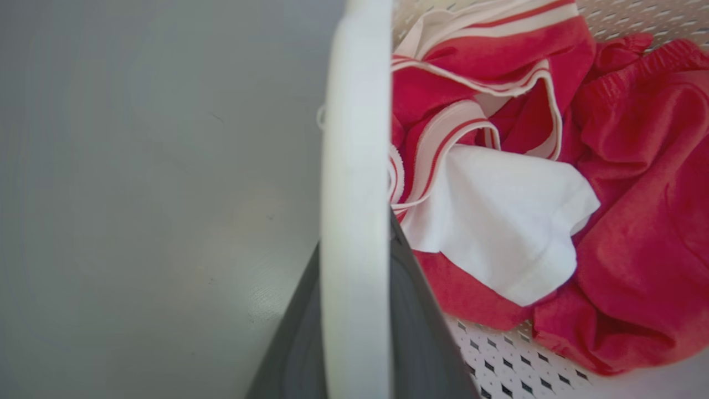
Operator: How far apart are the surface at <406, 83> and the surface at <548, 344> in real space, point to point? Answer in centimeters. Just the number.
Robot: 15.9
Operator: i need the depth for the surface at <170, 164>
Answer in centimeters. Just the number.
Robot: 18.8
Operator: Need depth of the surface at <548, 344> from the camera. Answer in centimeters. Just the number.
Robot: 14.3
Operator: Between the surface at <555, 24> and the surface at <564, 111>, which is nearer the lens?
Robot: surface at <555, 24>
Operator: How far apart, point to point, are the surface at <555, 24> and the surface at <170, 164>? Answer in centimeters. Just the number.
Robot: 23.1
